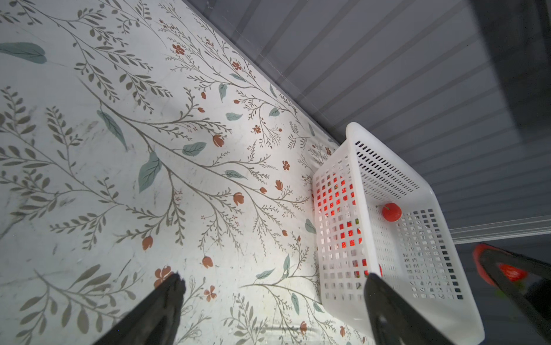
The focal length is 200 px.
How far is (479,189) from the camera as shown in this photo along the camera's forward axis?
1.832ft

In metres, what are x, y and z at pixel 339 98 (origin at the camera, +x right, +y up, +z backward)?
(0.135, 0.147, -0.422)

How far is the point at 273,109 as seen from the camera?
350mm

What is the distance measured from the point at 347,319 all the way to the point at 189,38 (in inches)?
15.48

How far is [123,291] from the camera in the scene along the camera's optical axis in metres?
0.150

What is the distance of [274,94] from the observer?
36.6 centimetres

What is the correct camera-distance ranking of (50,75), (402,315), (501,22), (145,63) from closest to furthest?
(402,315) < (50,75) < (145,63) < (501,22)

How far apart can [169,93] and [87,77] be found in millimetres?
71

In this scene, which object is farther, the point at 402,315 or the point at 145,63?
the point at 145,63

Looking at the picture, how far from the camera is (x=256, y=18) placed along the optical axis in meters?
0.337

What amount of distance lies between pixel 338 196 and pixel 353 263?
7.8 cm

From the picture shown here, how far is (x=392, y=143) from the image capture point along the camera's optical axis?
0.490 meters

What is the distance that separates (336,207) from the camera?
27.0 centimetres

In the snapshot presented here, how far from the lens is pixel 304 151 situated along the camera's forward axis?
36.9 centimetres

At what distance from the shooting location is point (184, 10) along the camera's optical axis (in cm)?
29.1

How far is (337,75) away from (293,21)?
0.123 metres

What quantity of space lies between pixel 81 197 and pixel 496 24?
0.542 meters

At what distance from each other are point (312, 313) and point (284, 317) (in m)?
0.048

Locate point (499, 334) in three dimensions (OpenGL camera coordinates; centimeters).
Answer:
(63.4, -42.7, -57.5)

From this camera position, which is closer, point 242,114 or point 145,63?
point 145,63

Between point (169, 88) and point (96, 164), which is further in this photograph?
point (169, 88)

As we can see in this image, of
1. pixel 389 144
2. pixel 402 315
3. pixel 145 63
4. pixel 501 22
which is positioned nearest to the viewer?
pixel 402 315

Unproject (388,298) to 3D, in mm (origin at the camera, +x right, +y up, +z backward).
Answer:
(43, -45, -77)
